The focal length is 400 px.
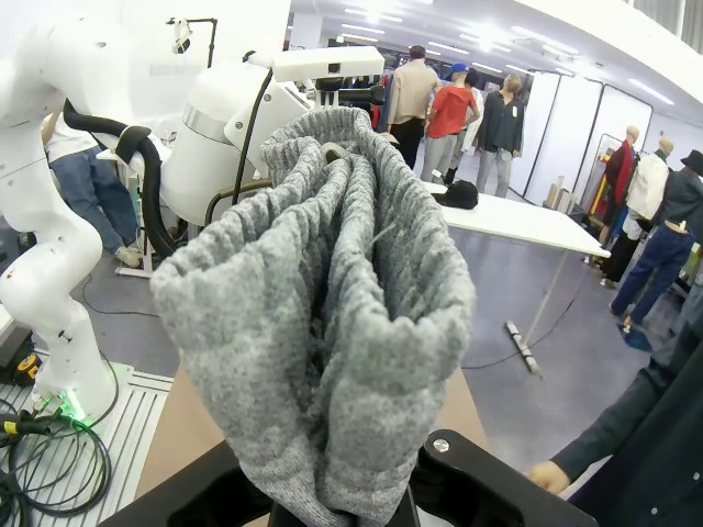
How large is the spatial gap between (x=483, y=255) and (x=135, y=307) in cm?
296.4

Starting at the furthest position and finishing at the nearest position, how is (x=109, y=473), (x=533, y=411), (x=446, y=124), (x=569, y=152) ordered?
(x=569, y=152)
(x=446, y=124)
(x=533, y=411)
(x=109, y=473)

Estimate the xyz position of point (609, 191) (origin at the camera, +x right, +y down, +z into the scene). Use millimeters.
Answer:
(2694, -863, 3524)

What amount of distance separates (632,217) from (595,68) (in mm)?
2770

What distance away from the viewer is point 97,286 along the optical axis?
87.04 inches

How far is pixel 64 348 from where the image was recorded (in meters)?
0.59

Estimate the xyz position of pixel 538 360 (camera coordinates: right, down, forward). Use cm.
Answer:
(120.0, 56.0, 233.9)

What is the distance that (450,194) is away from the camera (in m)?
1.87

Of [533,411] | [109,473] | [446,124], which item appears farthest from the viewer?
[446,124]

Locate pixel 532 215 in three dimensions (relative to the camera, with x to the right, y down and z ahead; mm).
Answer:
(999, -323, 2050)

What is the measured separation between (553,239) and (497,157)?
280.6 cm

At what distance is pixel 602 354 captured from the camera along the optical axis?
2.50m

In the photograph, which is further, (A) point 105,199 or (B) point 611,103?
(B) point 611,103

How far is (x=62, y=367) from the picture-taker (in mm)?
609

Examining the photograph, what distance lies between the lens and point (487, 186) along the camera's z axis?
463.0 cm

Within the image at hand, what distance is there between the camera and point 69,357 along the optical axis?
0.61 metres

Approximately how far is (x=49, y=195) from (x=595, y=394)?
273.0 centimetres

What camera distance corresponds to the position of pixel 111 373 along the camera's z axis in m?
0.77

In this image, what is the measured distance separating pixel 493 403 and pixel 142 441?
1.79 metres

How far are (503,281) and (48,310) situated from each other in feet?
10.63

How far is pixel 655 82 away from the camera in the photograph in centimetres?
345.5

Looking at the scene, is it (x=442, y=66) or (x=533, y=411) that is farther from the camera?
(x=442, y=66)
